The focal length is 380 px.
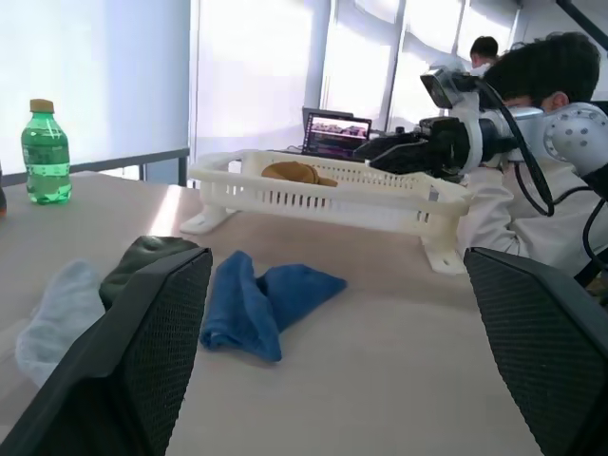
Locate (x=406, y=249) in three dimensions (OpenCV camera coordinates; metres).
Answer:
(0.152, 0.029, 0.560)

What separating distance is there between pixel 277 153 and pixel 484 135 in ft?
1.27

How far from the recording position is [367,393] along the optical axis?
0.26 metres

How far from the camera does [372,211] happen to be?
0.43 meters

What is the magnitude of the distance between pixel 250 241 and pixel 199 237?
0.07 m

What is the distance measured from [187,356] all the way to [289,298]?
0.856 ft

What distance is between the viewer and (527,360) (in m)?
0.07

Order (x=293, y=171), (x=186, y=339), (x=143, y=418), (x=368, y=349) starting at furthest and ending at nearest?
(x=293, y=171)
(x=368, y=349)
(x=186, y=339)
(x=143, y=418)

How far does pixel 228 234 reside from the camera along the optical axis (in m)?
0.55

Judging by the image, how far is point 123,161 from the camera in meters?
1.18

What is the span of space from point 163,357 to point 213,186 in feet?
1.34

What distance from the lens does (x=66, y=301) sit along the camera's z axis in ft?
0.98

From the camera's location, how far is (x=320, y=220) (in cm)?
46.1

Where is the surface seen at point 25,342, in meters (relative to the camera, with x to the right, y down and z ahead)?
(-0.182, 0.074, 0.242)

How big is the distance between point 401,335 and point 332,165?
15.79 inches

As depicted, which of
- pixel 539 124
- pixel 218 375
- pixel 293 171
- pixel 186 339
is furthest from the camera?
pixel 293 171

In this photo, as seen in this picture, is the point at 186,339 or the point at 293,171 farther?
the point at 293,171

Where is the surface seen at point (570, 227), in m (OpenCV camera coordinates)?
(0.538, -0.004, 0.751)

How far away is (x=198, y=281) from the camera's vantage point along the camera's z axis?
9.1cm

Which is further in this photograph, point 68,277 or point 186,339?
point 68,277

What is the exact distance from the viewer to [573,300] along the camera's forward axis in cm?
6.7

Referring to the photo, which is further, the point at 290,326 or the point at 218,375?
the point at 290,326
